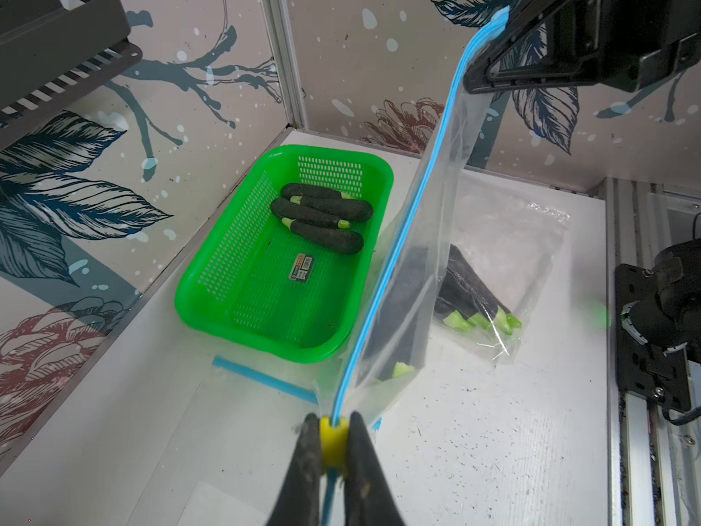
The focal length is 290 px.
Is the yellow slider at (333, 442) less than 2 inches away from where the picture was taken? No.
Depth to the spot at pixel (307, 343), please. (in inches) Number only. 18.1
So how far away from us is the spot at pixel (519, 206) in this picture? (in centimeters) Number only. 58.5
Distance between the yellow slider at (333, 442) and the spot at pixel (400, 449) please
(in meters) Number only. 0.355
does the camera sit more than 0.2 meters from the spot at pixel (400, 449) Yes.
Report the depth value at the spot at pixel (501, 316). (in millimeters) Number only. 436
